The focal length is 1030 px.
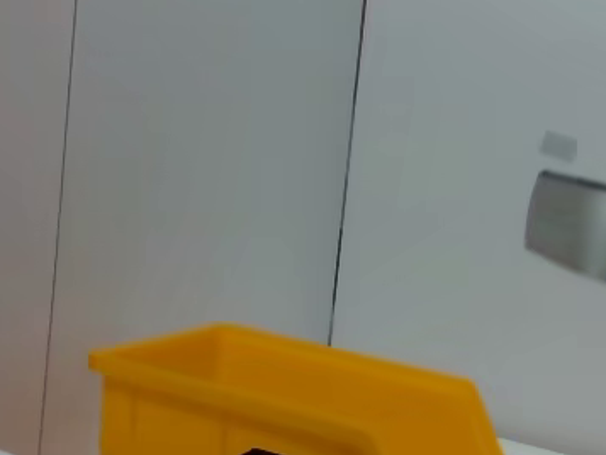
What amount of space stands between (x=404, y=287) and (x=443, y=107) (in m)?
0.17

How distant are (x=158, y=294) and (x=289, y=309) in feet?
0.67

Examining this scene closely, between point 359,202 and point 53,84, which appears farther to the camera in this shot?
point 359,202

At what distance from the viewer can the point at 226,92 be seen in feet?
2.63

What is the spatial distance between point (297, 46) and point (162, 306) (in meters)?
0.27

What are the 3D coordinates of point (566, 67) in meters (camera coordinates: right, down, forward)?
(0.225, -0.138, 0.903)

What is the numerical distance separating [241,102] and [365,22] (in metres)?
0.21

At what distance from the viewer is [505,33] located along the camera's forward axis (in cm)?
92.4

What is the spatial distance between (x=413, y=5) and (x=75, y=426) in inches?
19.67

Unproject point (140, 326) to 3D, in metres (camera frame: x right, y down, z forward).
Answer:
(-0.118, 0.072, 0.746)

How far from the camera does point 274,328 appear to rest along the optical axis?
92.1 centimetres

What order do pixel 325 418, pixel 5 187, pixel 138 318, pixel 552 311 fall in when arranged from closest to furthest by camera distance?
pixel 325 418, pixel 5 187, pixel 138 318, pixel 552 311

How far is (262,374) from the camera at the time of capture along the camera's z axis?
67.6cm

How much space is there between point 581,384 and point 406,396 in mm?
335

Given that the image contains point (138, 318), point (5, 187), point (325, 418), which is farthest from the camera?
point (138, 318)

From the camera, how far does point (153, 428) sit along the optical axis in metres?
0.57

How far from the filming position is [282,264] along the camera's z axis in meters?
0.92

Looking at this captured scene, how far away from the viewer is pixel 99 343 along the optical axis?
2.328 ft

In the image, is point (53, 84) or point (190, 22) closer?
point (53, 84)

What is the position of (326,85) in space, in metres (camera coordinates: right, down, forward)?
(0.022, -0.130, 0.943)

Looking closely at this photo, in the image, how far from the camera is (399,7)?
3.172 feet

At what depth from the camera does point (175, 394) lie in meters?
0.56
